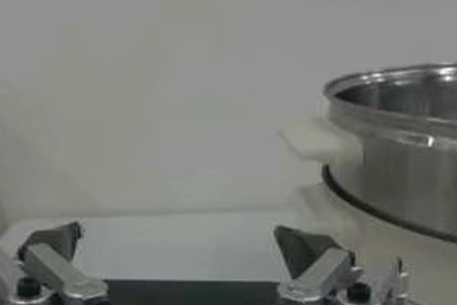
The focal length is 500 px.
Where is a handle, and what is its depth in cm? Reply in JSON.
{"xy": [322, 144], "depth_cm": 36.0}
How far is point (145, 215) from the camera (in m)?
0.737
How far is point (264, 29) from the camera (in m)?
0.692
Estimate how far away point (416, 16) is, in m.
0.661
